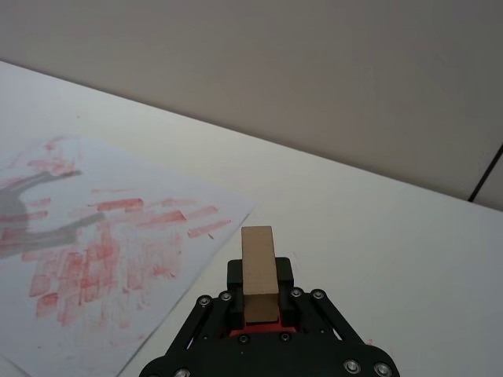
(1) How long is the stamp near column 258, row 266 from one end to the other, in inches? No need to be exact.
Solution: approx. 2 in
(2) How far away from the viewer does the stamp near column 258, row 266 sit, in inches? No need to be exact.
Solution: approx. 6 in
